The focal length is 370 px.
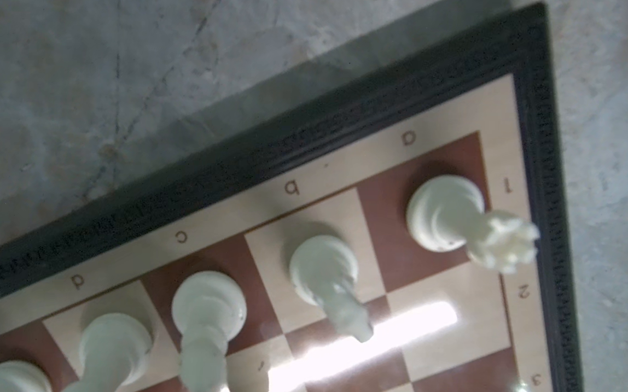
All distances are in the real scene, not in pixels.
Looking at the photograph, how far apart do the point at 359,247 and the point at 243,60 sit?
5.6 centimetres

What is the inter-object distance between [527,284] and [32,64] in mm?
146

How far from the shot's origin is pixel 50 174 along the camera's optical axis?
0.096m

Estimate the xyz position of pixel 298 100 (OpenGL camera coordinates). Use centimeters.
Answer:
(-0.5, 2.4, -10.6)

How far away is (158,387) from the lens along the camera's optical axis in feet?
0.326

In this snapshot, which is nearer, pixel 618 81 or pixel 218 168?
pixel 218 168

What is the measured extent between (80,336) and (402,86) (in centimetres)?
10.6

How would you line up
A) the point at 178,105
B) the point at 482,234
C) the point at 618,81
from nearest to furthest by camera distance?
the point at 482,234, the point at 178,105, the point at 618,81

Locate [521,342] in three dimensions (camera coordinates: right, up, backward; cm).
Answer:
(6.2, -4.2, -11.9)

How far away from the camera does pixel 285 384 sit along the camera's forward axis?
0.352 ft

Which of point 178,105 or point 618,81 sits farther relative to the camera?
point 618,81

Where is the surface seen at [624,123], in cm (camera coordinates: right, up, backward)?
(8.6, 1.7, -12.6)

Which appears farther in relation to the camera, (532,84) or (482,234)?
(532,84)

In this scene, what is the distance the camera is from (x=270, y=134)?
9.4 cm

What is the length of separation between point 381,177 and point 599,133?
69 millimetres

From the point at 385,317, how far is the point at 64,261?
91 millimetres

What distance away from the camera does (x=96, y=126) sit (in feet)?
0.317

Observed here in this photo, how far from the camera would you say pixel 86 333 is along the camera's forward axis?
0.289 feet

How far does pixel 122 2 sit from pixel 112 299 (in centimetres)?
7.2

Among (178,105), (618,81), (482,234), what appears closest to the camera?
(482,234)

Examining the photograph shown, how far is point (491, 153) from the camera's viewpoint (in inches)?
4.14

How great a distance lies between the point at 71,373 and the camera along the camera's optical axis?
9.3 centimetres

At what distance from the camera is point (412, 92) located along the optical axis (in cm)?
9.9
